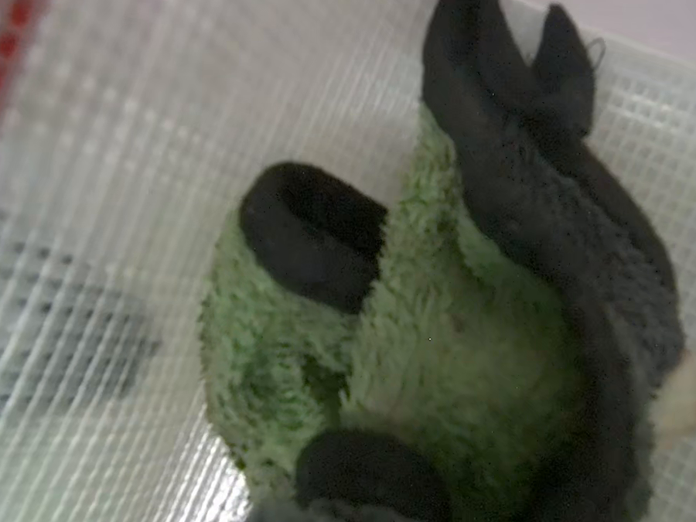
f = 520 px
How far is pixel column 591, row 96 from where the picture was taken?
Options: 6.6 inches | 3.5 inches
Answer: 3.5 inches
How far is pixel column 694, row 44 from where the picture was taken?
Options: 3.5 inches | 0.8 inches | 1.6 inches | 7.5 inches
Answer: 3.5 inches
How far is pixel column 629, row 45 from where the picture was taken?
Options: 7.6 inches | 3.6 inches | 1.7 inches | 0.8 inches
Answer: 3.6 inches
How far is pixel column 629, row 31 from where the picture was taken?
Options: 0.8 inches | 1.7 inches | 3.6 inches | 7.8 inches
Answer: 3.6 inches
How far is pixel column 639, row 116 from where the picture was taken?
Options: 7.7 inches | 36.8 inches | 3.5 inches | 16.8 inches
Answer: 3.5 inches
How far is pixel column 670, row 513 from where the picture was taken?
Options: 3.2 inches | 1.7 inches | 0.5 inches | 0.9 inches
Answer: 3.2 inches
